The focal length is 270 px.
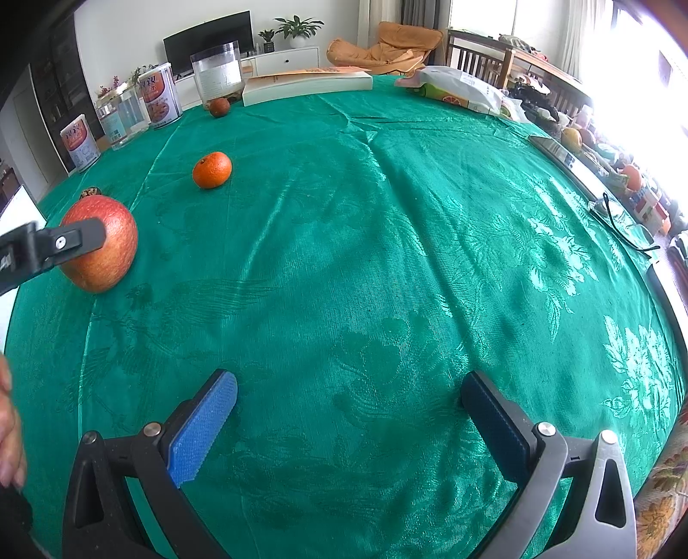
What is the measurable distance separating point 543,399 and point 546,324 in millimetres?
46

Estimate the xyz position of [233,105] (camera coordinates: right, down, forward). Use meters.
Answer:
(-0.187, -0.319, 0.326)

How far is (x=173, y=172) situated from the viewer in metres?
0.22

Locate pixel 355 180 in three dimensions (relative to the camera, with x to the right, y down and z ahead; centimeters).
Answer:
(0.7, -9.1, 19.1)

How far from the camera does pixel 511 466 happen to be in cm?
6.1

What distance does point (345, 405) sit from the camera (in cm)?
11.0

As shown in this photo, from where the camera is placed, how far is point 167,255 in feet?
0.52

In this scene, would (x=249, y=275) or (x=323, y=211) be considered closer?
(x=249, y=275)

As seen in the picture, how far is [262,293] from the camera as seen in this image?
0.459ft

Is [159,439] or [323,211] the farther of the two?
[323,211]

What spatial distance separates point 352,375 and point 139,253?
0.603 feet

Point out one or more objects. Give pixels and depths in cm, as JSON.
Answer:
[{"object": "green worktop", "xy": [387, 258], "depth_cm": 15.1}]

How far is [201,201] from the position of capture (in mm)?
186

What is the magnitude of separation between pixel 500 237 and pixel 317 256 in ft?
0.42

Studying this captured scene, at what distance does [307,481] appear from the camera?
0.09 meters

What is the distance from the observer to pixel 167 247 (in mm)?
161

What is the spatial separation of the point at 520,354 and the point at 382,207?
0.13 meters

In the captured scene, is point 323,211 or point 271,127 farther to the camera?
point 271,127
